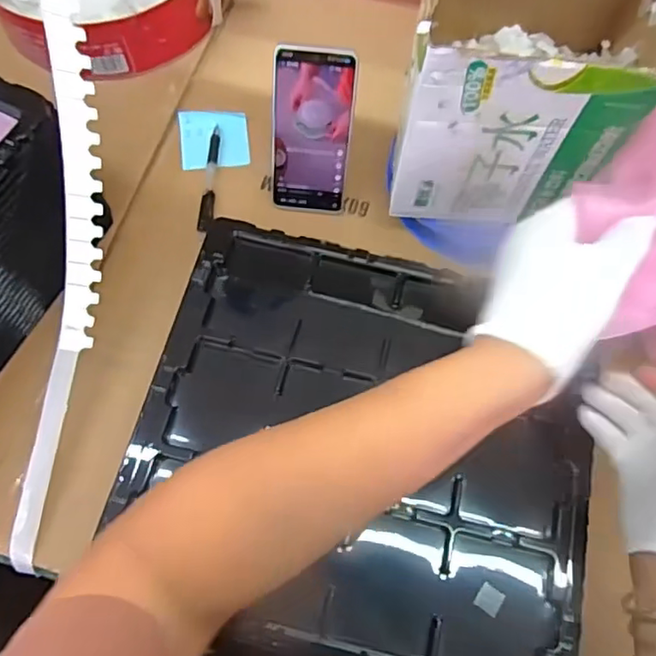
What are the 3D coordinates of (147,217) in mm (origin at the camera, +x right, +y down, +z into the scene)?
(-193, -119, 624)

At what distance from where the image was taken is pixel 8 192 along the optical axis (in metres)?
0.472

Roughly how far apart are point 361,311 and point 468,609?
25.7 centimetres

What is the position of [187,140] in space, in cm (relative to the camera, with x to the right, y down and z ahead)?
(-16.0, -21.3, 66.2)

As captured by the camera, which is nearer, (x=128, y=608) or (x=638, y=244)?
(x=128, y=608)

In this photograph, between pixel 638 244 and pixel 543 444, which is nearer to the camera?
pixel 638 244

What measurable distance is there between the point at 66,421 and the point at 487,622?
0.390 meters

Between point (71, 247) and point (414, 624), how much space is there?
42.1 cm

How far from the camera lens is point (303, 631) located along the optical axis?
17.01 inches

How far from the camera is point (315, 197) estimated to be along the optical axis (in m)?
0.623

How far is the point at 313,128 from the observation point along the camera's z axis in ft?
1.885

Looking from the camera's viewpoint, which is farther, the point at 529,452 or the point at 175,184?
the point at 175,184

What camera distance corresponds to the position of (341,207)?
0.634 m

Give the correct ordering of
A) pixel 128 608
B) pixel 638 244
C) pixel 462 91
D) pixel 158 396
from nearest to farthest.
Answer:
1. pixel 128 608
2. pixel 638 244
3. pixel 462 91
4. pixel 158 396

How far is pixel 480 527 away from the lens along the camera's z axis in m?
0.466

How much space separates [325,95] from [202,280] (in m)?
0.211

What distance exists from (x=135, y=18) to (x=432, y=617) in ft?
2.196

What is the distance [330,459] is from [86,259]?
0.322m

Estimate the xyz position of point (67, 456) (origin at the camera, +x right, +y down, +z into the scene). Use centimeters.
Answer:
(-23.4, 11.5, 52.2)

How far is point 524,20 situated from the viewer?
0.537m

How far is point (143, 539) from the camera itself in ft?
1.006

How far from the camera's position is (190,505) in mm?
314

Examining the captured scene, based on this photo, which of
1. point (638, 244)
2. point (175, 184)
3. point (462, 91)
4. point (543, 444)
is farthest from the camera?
point (175, 184)
